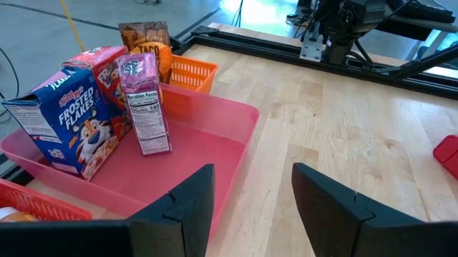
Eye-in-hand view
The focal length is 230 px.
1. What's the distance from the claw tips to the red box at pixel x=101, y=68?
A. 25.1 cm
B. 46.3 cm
A. 25.1 cm
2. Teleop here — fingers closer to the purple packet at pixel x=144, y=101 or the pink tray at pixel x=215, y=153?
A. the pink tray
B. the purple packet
B. the purple packet
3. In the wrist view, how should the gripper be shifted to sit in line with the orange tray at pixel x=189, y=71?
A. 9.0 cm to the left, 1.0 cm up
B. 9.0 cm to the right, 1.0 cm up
A. 9.0 cm to the left, 1.0 cm up
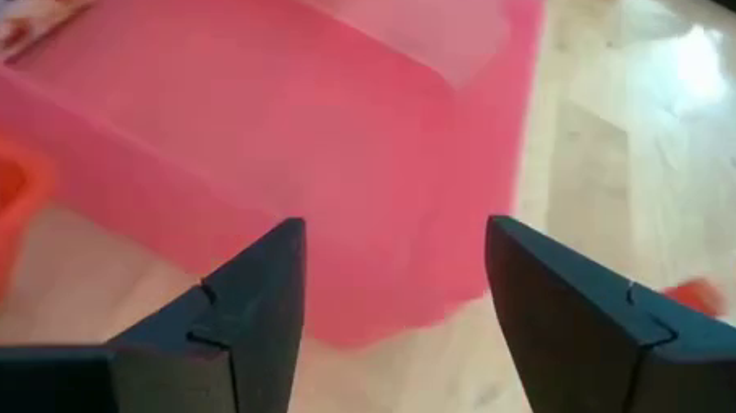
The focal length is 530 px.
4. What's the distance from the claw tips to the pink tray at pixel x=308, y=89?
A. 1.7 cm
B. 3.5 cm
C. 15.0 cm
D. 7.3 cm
C. 15.0 cm
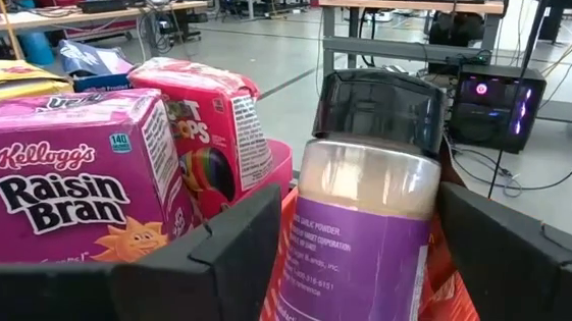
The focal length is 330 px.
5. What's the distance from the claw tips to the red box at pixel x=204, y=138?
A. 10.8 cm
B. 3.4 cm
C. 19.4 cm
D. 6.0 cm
A. 10.8 cm
